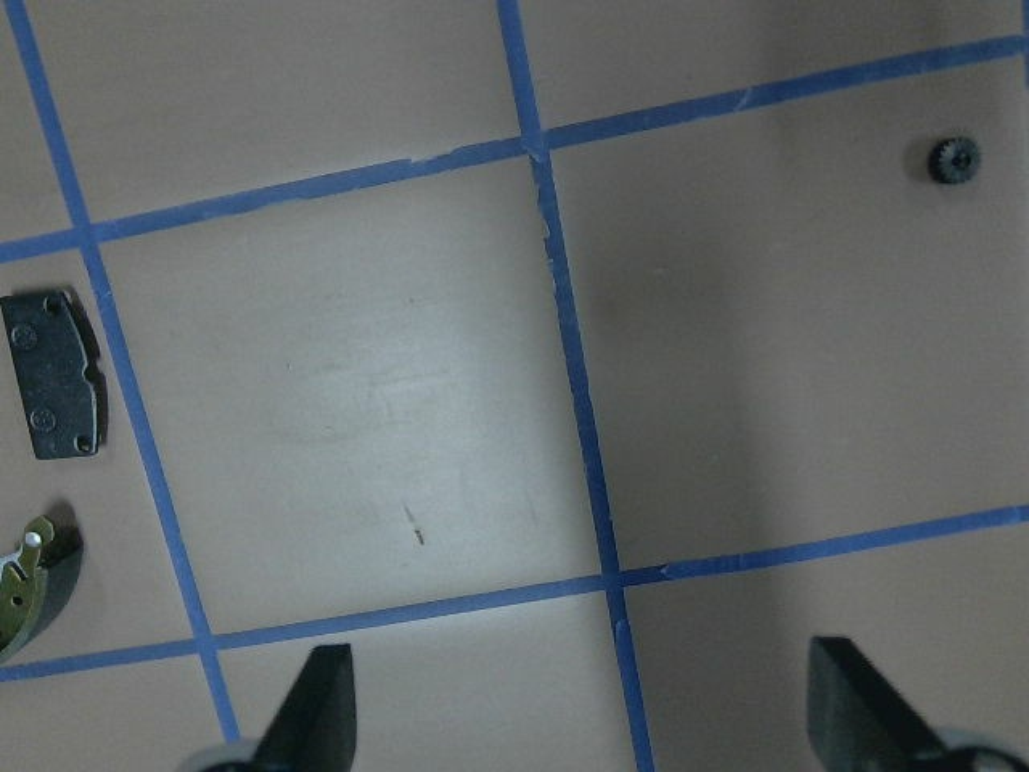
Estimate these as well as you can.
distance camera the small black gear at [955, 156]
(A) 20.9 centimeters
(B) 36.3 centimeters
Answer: B
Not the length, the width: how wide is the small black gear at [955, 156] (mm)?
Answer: 23 millimeters.
